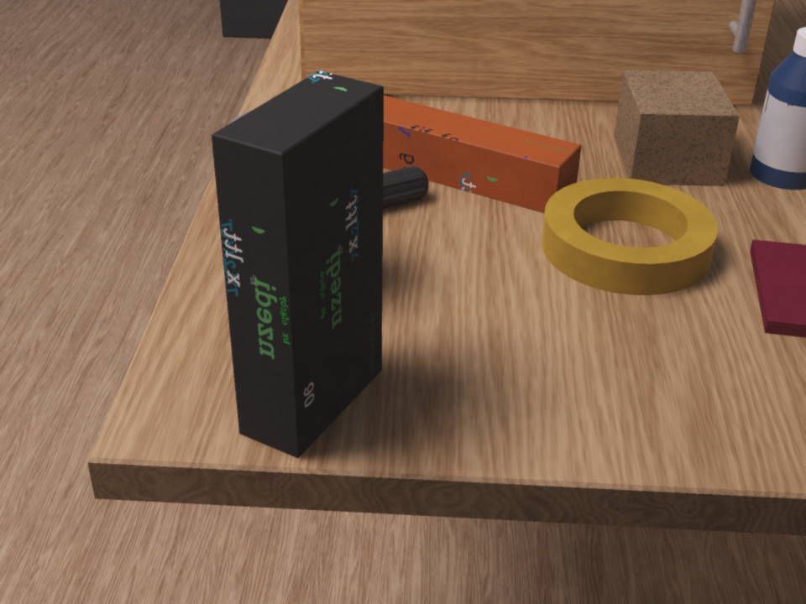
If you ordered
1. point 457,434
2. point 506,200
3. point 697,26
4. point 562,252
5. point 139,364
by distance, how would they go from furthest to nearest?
point 697,26, point 506,200, point 562,252, point 139,364, point 457,434

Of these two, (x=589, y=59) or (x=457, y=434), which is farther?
(x=589, y=59)

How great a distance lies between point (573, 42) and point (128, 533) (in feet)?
2.916

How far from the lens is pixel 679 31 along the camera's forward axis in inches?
34.85

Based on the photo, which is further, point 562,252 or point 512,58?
point 512,58

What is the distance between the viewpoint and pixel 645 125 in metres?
0.774

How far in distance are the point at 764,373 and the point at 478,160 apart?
26.2 centimetres

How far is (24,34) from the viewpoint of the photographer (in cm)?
288.3

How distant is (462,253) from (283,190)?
27.4cm

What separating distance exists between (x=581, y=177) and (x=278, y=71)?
320 millimetres

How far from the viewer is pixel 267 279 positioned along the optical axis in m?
0.491

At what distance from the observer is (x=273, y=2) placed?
9.274 ft

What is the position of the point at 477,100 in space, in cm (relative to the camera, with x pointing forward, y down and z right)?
(92.6, -17.7, 6.5)

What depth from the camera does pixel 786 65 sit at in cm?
76.8

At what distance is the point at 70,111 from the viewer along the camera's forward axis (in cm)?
248.0

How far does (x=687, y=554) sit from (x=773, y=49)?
67.5 cm

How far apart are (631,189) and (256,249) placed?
0.351m

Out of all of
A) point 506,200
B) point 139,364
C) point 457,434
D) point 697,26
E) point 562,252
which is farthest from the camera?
point 697,26

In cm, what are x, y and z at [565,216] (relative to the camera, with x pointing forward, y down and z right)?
(71.1, -5.7, 10.9)

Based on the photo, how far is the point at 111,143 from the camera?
2.349m

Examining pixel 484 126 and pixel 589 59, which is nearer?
pixel 484 126

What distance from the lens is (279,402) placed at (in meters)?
0.531

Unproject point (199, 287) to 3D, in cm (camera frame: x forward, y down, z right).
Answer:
(67.7, -0.9, -13.0)
